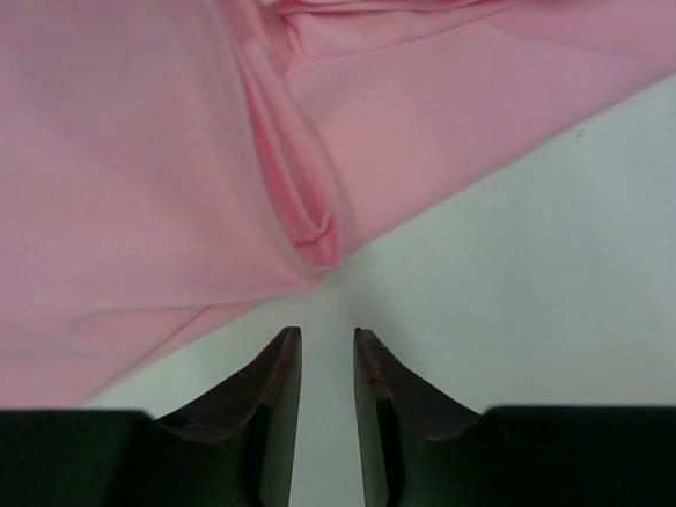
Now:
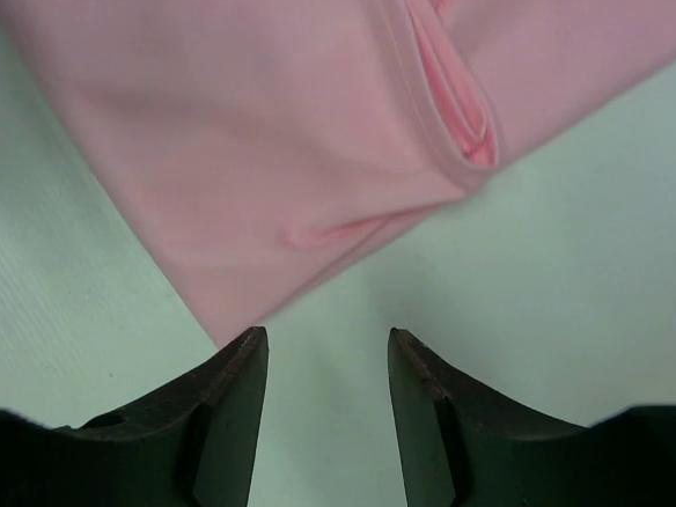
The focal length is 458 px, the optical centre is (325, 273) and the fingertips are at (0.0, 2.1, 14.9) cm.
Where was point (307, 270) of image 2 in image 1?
[122, 353]
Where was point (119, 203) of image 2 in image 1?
out of view
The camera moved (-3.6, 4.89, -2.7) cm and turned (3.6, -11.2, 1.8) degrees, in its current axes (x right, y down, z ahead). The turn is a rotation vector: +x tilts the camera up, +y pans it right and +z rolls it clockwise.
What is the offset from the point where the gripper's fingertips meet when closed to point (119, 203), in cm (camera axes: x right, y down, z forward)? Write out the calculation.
Match in image 1: out of view, so can't triangulate
Estimated depth ≈ 24.0 cm
Right of the camera = (x - centre x) × depth / focal length = (119 - 325) × 24.0 / 458 = -10.8 cm
Down from the camera = (y - centre y) × depth / focal length = (203 - 273) × 24.0 / 458 = -3.7 cm
From the fingertips = (right, down, depth) - fingertips = (-10.8, -3.7, 24.0) - (0.0, 2.1, 14.9) = (-10.8, -5.8, 9.1) cm
Would closing now pinch that exact spot? no
